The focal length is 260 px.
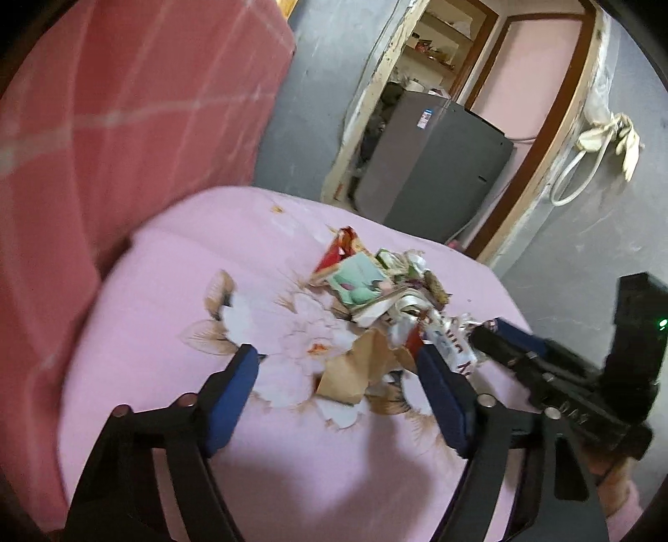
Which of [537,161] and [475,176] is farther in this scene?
[475,176]

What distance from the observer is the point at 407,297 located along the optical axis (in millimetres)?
179

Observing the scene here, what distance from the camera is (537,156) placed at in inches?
26.92

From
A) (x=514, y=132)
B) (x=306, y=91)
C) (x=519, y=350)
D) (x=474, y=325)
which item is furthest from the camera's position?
(x=514, y=132)

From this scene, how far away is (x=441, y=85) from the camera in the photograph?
1434mm

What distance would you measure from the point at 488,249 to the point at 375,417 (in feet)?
3.395

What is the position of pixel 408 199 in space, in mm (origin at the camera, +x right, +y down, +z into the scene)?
(344, -389, 1135)

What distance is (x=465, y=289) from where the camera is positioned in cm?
28.4

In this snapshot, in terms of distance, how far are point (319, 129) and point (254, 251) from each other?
541 mm

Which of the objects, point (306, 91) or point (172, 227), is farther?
point (306, 91)

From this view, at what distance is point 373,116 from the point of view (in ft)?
4.481

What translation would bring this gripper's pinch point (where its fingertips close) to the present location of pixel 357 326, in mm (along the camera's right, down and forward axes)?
(15, -4, 45)

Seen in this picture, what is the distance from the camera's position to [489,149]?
3.145 ft

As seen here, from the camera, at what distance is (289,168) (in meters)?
0.649

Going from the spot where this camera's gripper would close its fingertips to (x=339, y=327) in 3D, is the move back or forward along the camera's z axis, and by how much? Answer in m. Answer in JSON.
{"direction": "forward", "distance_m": 0.039}

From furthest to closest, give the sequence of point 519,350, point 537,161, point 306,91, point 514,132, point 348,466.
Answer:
point 514,132
point 537,161
point 306,91
point 519,350
point 348,466

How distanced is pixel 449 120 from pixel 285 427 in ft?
3.893

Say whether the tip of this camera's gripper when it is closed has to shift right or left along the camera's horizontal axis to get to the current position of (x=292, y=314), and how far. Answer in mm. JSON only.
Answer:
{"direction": "left", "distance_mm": 27}

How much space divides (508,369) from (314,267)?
16.7 cm

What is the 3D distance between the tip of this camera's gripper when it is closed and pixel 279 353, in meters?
0.034

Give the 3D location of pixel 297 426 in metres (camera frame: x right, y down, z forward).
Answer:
(-0.019, 0.073, 0.112)

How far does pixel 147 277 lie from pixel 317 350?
0.125 m

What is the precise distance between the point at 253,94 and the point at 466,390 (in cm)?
40.6

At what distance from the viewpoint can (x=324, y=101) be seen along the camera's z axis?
0.530 metres

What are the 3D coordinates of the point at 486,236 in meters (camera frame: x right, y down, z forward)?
(0.640, -0.192, 0.944)

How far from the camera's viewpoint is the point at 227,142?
0.961 ft
